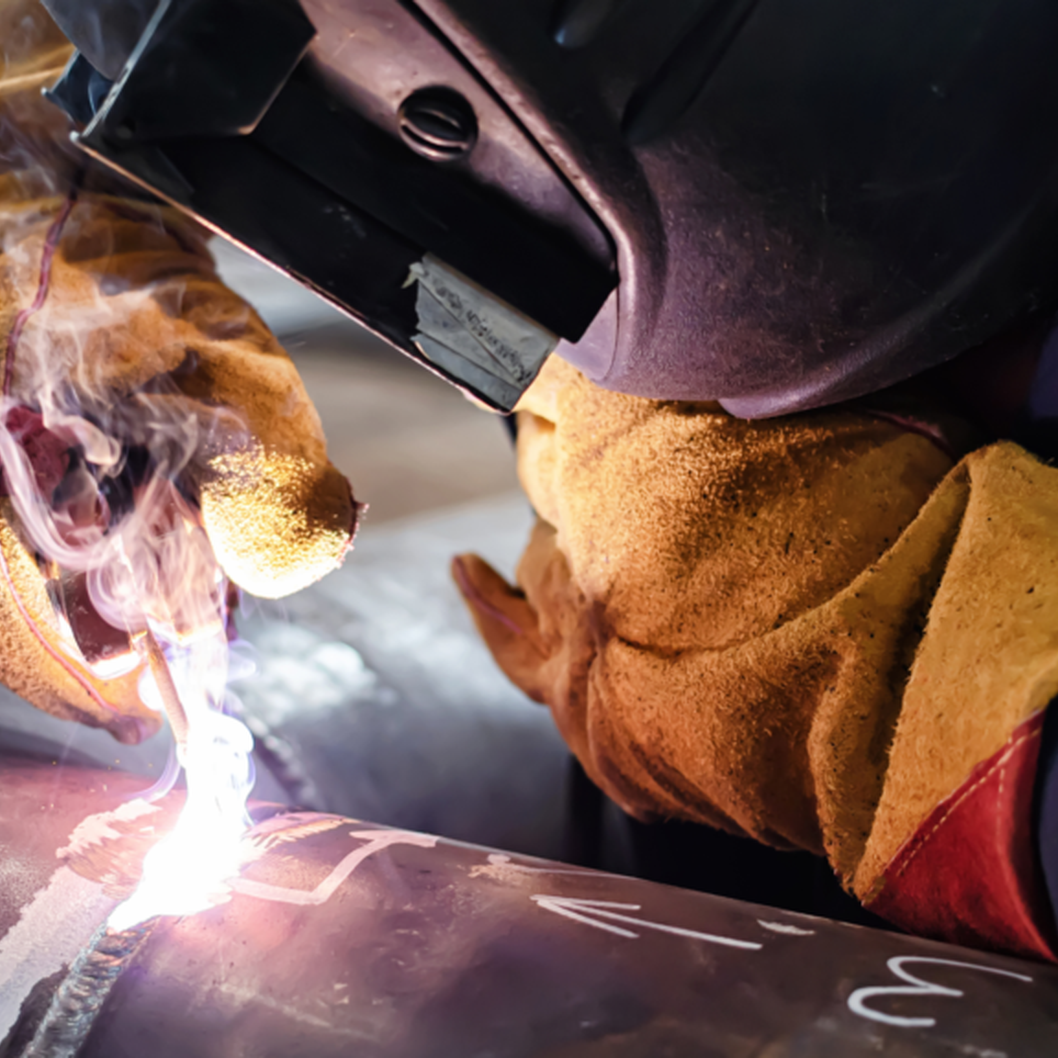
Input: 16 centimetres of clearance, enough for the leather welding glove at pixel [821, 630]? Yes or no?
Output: yes
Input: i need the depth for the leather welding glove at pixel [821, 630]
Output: 494 millimetres
